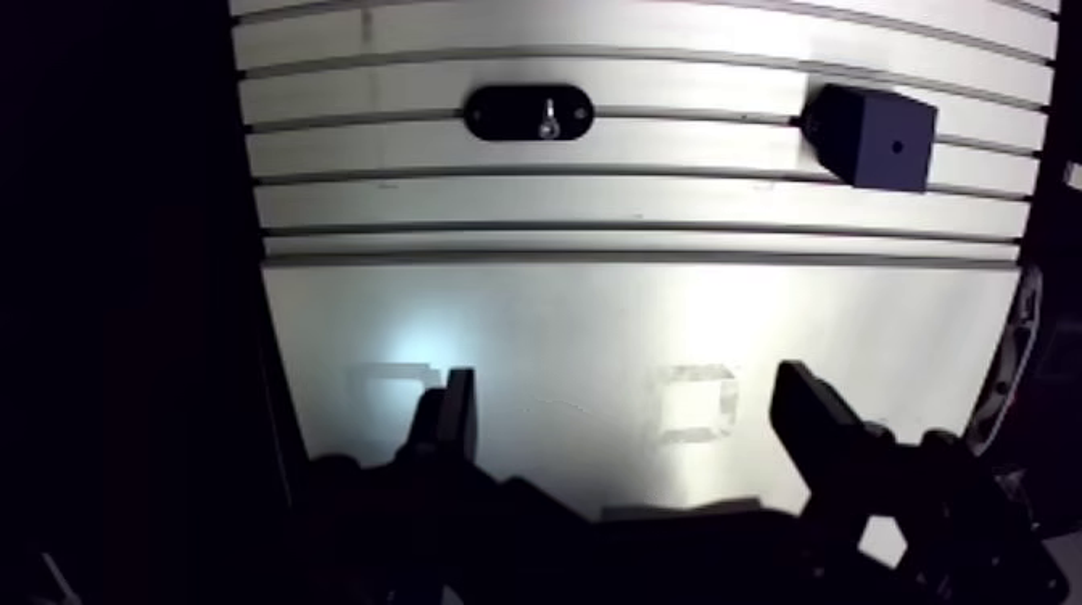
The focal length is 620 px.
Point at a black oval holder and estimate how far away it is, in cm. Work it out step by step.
Location: (499, 115)
Edge pixels: (461, 112), (594, 112)
Size in pixels = 594 − 461 = 133 px
Actual size ≈ 10.7 cm
Distance = focal length × actual size ÷ size in pixels = 620 × 10.7 ÷ 133 = 49.9 cm
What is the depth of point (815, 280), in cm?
53.6
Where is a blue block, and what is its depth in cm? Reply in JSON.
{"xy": [871, 137], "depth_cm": 41.0}
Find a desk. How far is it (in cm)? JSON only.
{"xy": [644, 322], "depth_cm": 56.4}
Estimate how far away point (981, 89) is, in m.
0.442
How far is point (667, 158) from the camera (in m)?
0.500
